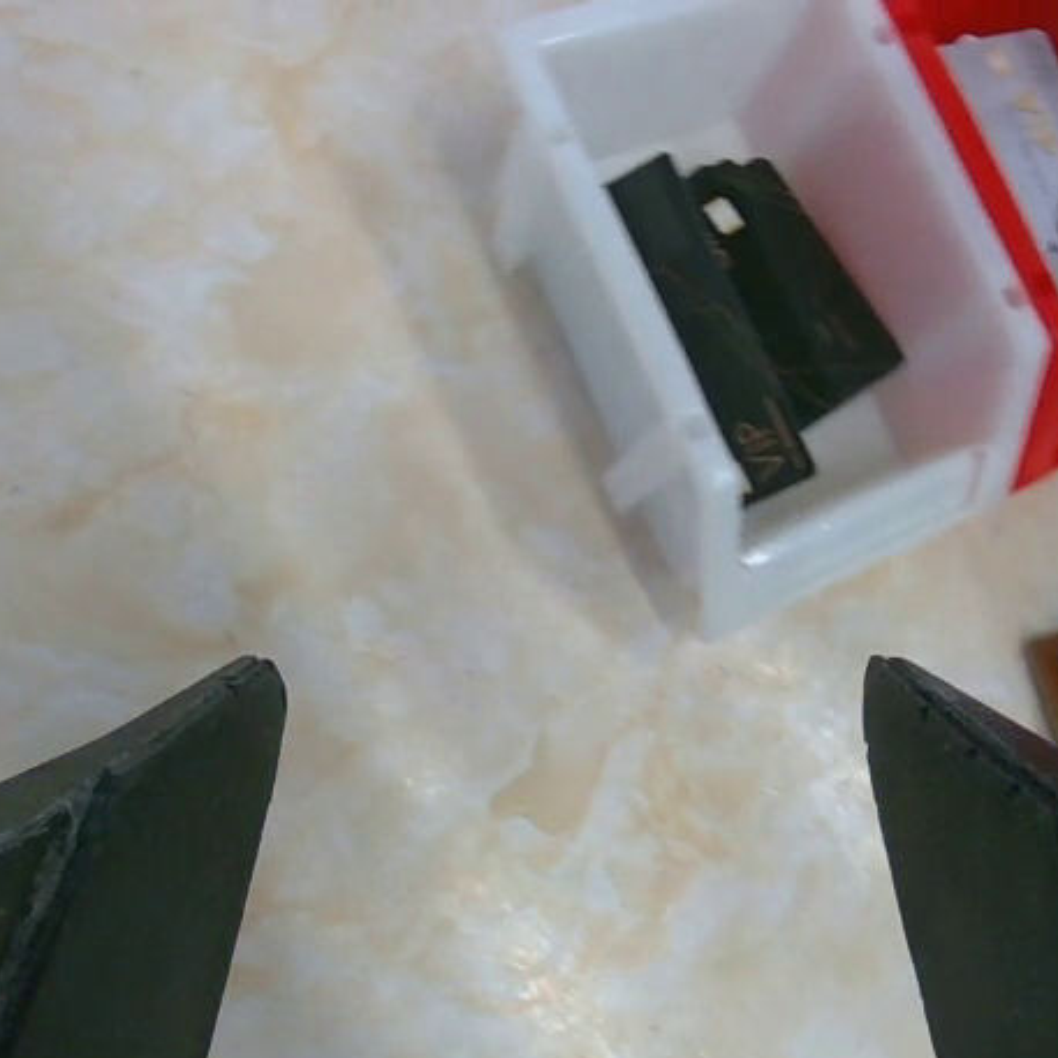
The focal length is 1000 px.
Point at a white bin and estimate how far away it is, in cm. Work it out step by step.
Location: (702, 79)
Edge pixels: (573, 351), (961, 168)
Size in pixels = sqrt((961 - 573)^2 + (351 - 168)^2) = 429 px
True size: about 13.0 cm
Distance = focal length * true size / size in pixels = 1000 * 13.0 / 429 = 30.3 cm
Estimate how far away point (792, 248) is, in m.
0.334
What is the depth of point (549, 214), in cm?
30.9
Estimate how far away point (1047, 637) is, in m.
0.366
